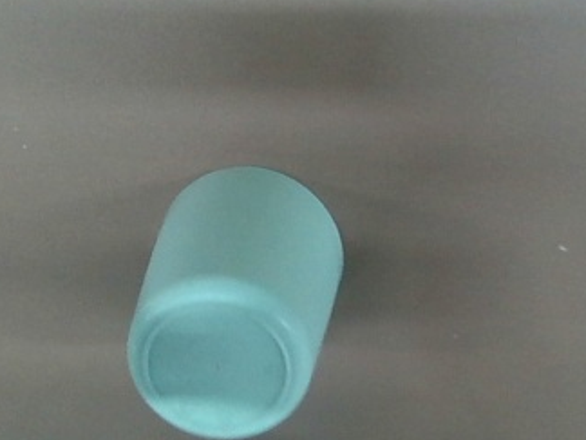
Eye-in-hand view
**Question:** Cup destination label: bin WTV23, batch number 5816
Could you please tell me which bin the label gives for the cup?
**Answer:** The label gives bin WTV23 for the cup.

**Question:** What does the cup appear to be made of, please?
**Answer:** The cup appears to be made of plastic.

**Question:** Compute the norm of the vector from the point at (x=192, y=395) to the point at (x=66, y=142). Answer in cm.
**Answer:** Approximately 11.8 cm

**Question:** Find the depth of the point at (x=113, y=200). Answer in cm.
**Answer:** Approximately 28.3 cm

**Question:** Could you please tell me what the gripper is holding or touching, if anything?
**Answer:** Nothing that can be seen

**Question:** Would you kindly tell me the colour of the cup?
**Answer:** The cup is a mint green or light teal colour.

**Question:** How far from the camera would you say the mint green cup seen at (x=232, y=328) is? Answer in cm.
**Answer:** Approximately 20.5 cm

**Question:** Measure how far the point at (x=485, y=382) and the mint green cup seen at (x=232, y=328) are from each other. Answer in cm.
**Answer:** Approximately 14.7 cm

